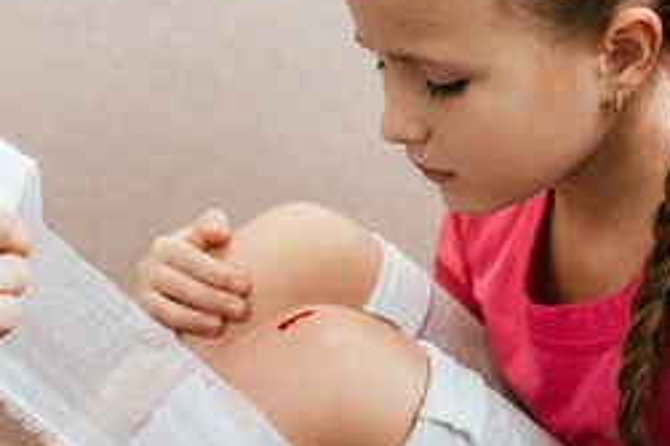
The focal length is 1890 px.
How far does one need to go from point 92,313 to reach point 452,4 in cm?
31

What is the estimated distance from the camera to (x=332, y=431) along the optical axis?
3.73 feet

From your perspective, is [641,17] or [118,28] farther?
[118,28]

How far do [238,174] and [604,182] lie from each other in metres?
0.32

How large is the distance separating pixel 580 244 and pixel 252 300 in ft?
0.76

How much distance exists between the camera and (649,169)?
1.27 m

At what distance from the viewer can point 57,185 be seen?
146 centimetres

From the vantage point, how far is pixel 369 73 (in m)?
1.50

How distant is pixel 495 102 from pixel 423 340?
0.20 metres

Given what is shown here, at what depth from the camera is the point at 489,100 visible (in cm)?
122

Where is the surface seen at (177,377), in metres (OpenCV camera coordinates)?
(-0.09, 0.09, 1.11)

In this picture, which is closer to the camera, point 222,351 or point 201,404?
point 201,404

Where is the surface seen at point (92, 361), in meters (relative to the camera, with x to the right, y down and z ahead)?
(-0.14, 0.08, 1.09)

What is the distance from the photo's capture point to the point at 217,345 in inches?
52.9

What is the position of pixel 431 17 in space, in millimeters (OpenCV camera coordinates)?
(60, -130, 1204)

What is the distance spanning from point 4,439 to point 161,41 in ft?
1.10

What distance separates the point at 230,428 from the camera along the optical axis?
111 cm

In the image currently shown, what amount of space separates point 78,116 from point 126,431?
1.39 feet

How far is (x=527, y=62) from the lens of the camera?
1209mm

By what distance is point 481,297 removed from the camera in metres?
1.42

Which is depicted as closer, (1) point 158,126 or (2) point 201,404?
(2) point 201,404
